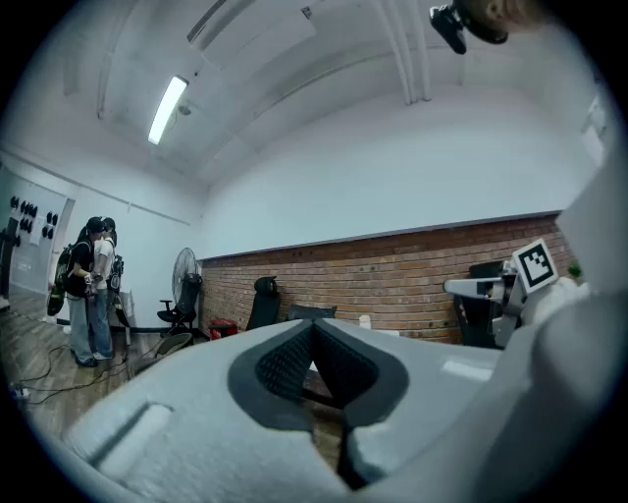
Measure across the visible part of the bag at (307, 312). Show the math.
Actual size ≈ 29.6 cm
Opposite edges: (287, 312), (335, 312)
Size in the image = 335 − 287 = 48 px
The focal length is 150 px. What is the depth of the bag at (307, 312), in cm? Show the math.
Distance from the camera = focal length × actual size ÷ size in the image = 150 × 29.6 ÷ 48 = 92.5 cm
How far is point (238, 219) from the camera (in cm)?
182.5
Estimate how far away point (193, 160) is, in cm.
202.5
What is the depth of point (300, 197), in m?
1.356
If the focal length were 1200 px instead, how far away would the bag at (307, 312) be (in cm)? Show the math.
Distance from the camera = focal length × actual size ÷ size in the image = 1200 × 29.6 ÷ 48 = 740.0 cm
